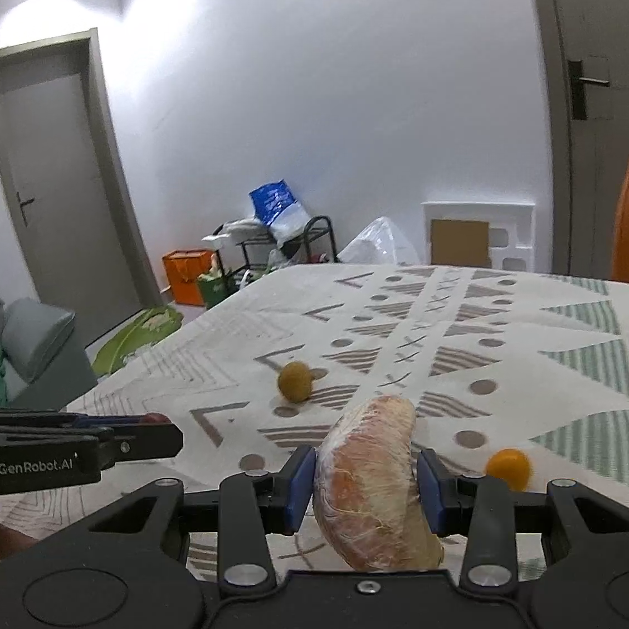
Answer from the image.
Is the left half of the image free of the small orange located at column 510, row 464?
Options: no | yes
yes
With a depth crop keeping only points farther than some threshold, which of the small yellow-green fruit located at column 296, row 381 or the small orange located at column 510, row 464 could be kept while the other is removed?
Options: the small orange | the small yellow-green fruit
the small yellow-green fruit
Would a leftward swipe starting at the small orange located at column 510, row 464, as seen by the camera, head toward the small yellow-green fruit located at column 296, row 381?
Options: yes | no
yes
